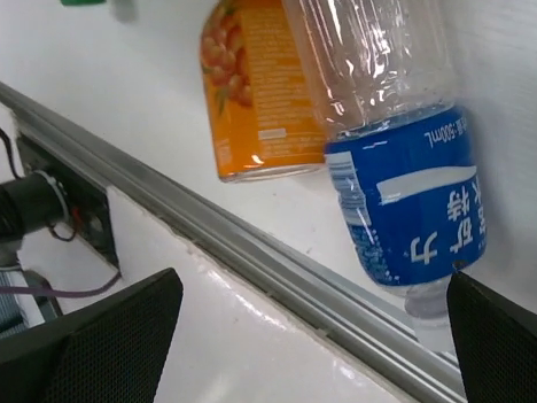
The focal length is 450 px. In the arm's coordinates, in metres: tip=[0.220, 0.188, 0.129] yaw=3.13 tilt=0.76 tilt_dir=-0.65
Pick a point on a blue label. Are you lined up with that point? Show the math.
Blue label: pixel (406, 183)
Where the gripper would land if it went straight down: (393, 225)
Gap right in the picture: about 0.002 m
Gap up in the picture: about 0.018 m
Picture right, in the arm's axes = (cos(yaw), sin(yaw)) = (cos(3.13), sin(3.13)) = (-1.000, 0.012)
Picture up, in the arm's axes = (-sin(yaw), cos(yaw)) = (-0.012, -1.000)
Move = gap right * picture right + gap up * picture up = 0.002 * (-1.000, 0.012) + 0.018 * (-0.012, -1.000) = (-0.002, -0.018) m
Target = tip + move = (0.220, 0.188) + (-0.002, -0.018) = (0.218, 0.170) m
Length of the move = sqrt((-0.002)^2 + (-0.018)^2) = 0.018 m
Lined up (within 0.02 m)? 0.018 < 0.02, so yes
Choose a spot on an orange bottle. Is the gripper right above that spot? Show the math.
Orange bottle: pixel (266, 131)
Where the gripper would land if it went straight down: (393, 225)
Gap right in the picture: about -0.066 m
Gap up in the picture: about 0.030 m
Picture right, in the arm's axes = (cos(yaw), sin(yaw)) = (cos(3.13), sin(3.13)) = (-1.000, 0.012)
Picture up, in the arm's axes = (-sin(yaw), cos(yaw)) = (-0.012, -1.000)
Move = gap right * picture right + gap up * picture up = -0.066 * (-1.000, 0.012) + 0.030 * (-0.012, -1.000) = (0.066, -0.031) m
Target = tip + move = (0.220, 0.188) + (0.066, -0.031) = (0.286, 0.157) m
Length of the move = sqrt(0.066^2 + (-0.031)^2) = 0.073 m
Lined up (within 0.02 m)? 0.073 >= 0.02, so no
